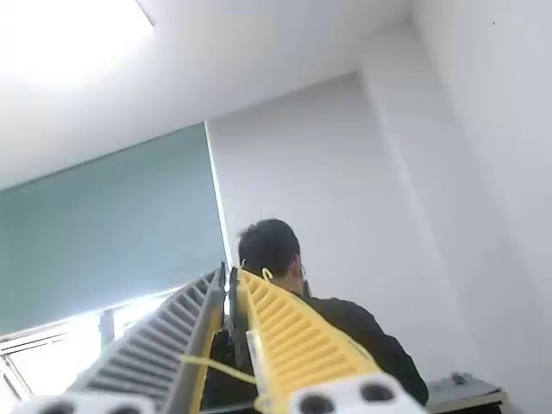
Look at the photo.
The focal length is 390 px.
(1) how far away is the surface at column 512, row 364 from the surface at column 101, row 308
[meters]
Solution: 2.03 m
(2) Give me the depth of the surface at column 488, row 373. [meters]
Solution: 1.44 m
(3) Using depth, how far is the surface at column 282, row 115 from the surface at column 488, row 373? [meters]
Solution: 1.46 m
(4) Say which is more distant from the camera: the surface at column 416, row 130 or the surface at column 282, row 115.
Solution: the surface at column 282, row 115
